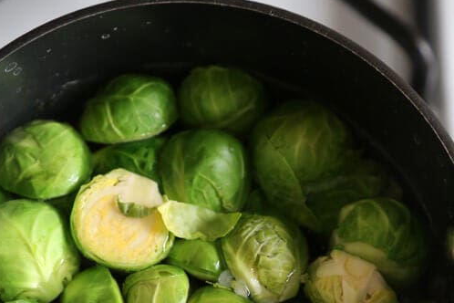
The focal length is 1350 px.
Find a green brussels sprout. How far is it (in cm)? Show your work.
Location: (298, 154)
Edges: (280, 211), (314, 102)
Size in pixels = √((314 - 280)² + (211 - 102)²) = 114 px
True size ≈ 3.8 cm
Distance from the camera = focal length · true size / size in pixels = 1350 · 3.8 / 114 = 45.0 cm
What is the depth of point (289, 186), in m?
0.45
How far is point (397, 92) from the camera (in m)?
0.42
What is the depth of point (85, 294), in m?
0.44
